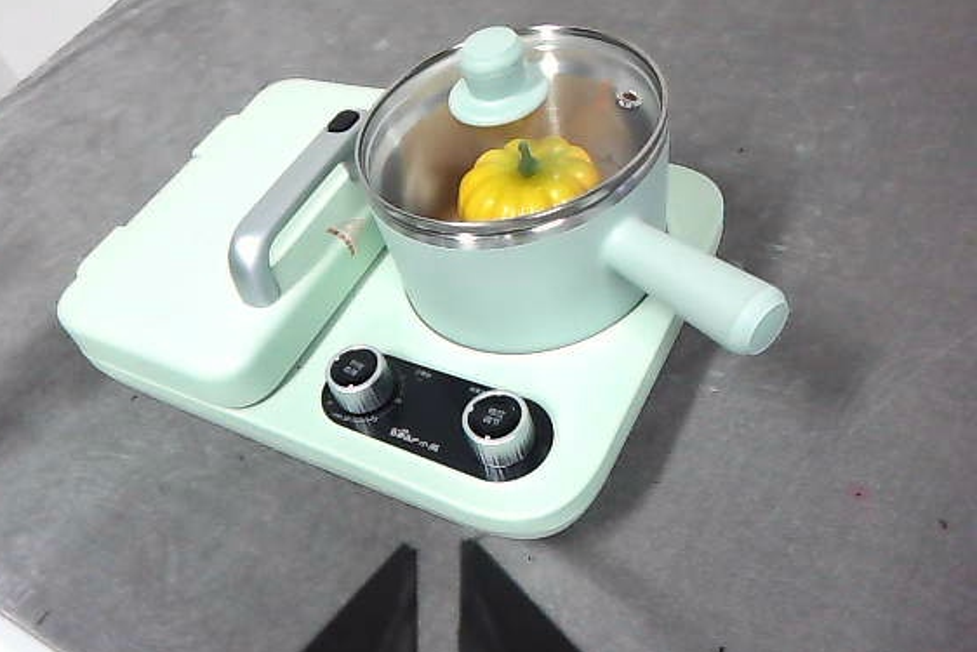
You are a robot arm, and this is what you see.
If you rescaled a life-size picture of the lid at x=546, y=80 to the real size of the knob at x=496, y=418, would it get smaller? yes
Which of the lid or the knob sits with a smaller gap to the image's lower border? the knob
Would it be wrong to call the lid the larger one compared with the knob? no
